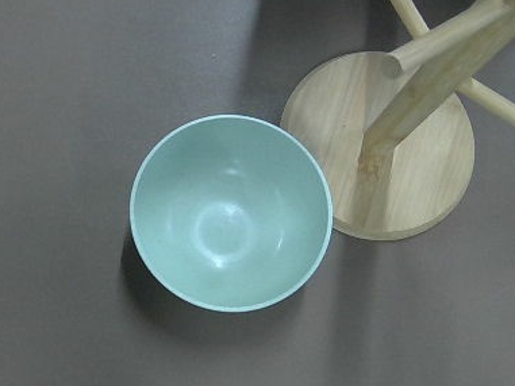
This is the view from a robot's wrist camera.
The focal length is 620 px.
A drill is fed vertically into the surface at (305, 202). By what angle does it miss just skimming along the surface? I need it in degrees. Approximately 33°.
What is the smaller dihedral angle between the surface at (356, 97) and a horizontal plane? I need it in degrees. Approximately 1°.
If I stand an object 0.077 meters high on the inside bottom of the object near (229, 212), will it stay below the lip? Nope.
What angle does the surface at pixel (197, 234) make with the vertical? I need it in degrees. Approximately 80°.
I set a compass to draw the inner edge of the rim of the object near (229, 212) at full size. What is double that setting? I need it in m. Approximately 0.125 meters.
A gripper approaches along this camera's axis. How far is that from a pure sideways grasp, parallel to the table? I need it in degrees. Approximately 73°.
